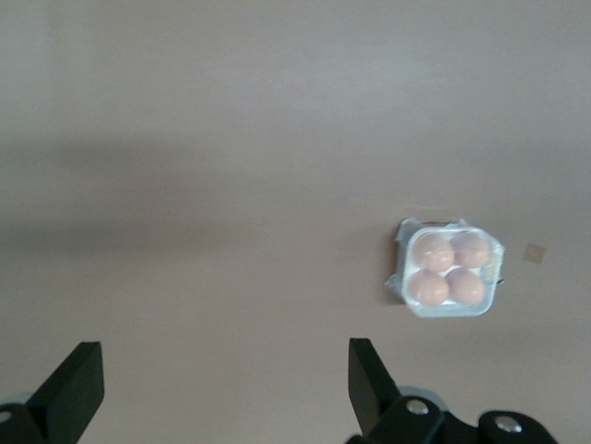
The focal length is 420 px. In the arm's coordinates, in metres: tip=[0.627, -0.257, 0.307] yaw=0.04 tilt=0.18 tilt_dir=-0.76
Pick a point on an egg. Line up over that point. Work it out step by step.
Egg: at (434, 252)
Spot straight below the gripper: (209, 186)
Offset right in the image ≈ 0.245 m
Offset up in the image ≈ -0.075 m
Image right, in the arm's axes = (cos(yaw), sin(yaw)) = (cos(0.04), sin(0.04)) = (0.999, 0.040)
Image up, in the arm's axes = (-sin(yaw), cos(yaw)) = (-0.040, 0.999)
Move = offset right × image right + offset up × image up = 0.245 × (0.999, 0.040) + (-0.075) × (-0.040, 0.999) = (0.248, -0.065) m
Goal = tip + move = (0.627, -0.257) + (0.248, -0.065) = (0.875, -0.322) m
Distance to move = √(0.248² + (-0.065)²) = 0.256 m
Lined up to begin with (within 0.02 m)? 0.256 ≥ 0.02, so no
